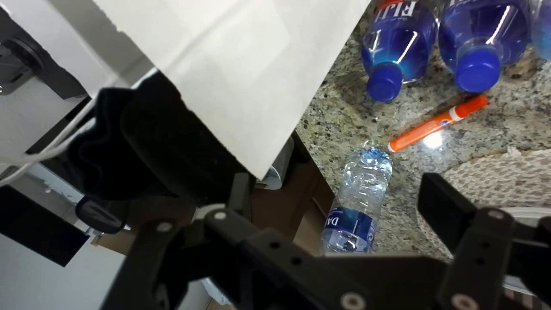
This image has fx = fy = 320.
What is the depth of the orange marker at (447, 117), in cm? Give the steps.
Real size: about 12.6 cm
Edge pixels: (388, 148), (486, 98)
Size in the image = sqrt((486 - 388)^2 + (148 - 98)^2) = 110 px
Depth = focal length * real size / size in the image = 320 * 12.6 / 110 = 36.7 cm
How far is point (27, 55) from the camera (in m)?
1.063
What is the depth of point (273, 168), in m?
1.947
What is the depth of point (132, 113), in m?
0.130
